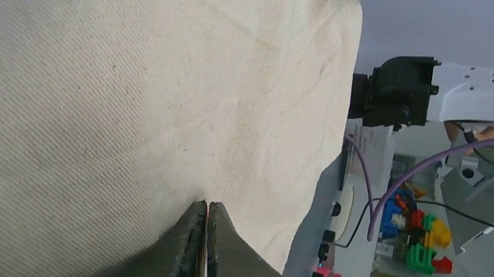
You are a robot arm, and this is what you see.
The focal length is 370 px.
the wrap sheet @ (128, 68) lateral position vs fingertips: 0.017 m to the left
